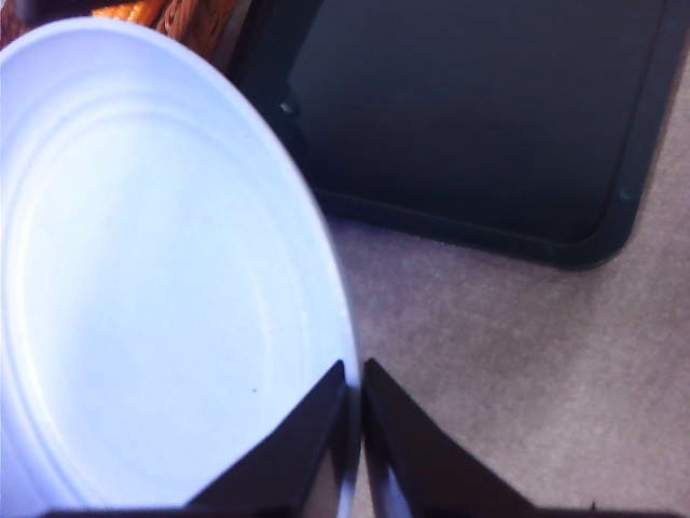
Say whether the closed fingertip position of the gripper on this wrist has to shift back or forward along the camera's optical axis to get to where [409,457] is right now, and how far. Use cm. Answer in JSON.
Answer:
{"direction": "back", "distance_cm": 4.7}

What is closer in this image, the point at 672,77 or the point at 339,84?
the point at 672,77

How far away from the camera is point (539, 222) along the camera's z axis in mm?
242

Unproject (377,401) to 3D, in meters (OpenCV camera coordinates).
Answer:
(0.005, 0.028, 0.096)

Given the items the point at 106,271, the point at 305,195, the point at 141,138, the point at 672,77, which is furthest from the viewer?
the point at 672,77

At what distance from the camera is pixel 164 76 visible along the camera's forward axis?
0.479 ft

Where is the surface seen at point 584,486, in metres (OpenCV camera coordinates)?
(0.101, 0.100, 0.213)

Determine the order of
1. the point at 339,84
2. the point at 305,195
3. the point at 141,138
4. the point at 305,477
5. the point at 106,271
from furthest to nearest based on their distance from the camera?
the point at 339,84
the point at 106,271
the point at 141,138
the point at 305,195
the point at 305,477

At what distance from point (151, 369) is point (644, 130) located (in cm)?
24.0

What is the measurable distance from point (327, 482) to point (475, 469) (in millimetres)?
27

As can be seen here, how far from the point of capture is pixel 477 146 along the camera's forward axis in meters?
0.264

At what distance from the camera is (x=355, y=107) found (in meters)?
0.302

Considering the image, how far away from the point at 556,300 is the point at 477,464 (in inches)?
7.03

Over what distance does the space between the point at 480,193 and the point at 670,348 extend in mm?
111

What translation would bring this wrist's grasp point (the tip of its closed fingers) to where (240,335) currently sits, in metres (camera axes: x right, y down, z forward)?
(-0.039, -0.003, 0.042)

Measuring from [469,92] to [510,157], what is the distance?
0.047m

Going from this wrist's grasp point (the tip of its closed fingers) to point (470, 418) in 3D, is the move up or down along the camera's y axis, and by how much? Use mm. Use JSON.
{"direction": "down", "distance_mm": 49}

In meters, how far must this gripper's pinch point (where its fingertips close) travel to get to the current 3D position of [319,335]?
0.024

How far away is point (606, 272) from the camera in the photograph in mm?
229

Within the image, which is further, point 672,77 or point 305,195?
point 672,77

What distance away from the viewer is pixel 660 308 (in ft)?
0.711

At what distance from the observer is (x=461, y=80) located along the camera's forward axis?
27.6 cm

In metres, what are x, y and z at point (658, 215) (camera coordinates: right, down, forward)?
(0.140, -0.019, 0.225)

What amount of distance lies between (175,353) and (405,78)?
0.206 meters

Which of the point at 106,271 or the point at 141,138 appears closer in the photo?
the point at 141,138

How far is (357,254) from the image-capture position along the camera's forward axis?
0.283m

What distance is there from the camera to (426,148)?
27.6cm
